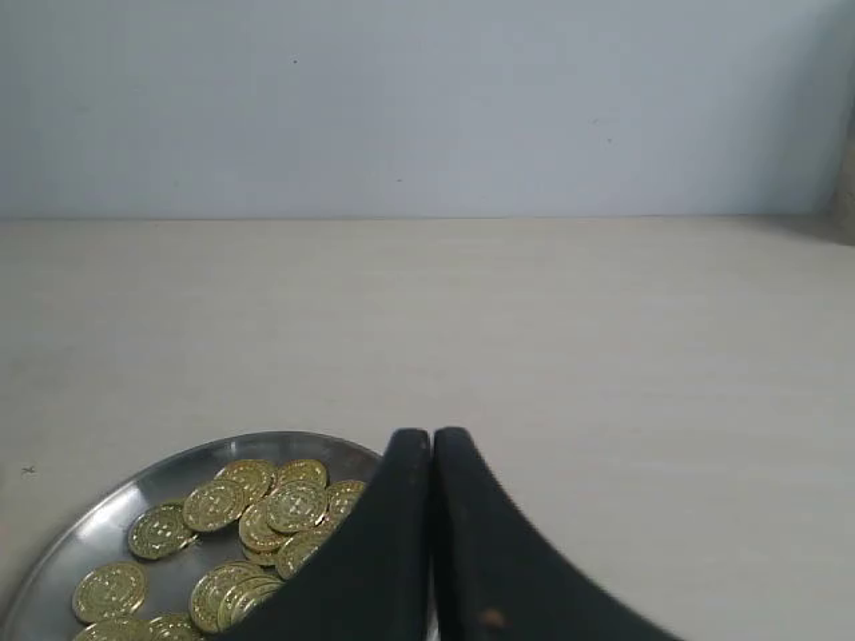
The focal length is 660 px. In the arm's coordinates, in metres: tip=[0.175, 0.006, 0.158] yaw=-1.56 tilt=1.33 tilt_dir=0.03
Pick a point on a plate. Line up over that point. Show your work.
Plate: pixel (40, 614)
Spot straight below the gripper: below the image
Gap right in the image ≈ -0.189 m
Gap up in the image ≈ 0.090 m
Image right, in the arm's axes = (cos(yaw), sin(yaw)) = (cos(-1.56), sin(-1.56)) = (0.011, -1.000)
Image up, in the arm's axes = (-sin(yaw), cos(yaw)) = (1.000, 0.011)
Move = gap right * image right + gap up * image up = -0.189 * (0.011, -1.000) + 0.090 * (1.000, 0.011) = (0.088, 0.190) m
Target = tip + move = (0.175, 0.006) + (0.088, 0.190) = (0.263, 0.196) m
Length of the move = sqrt(0.088^2 + 0.190^2) = 0.209 m
Lined up before moving (within 0.02 m)? 0.209 >= 0.02, so no
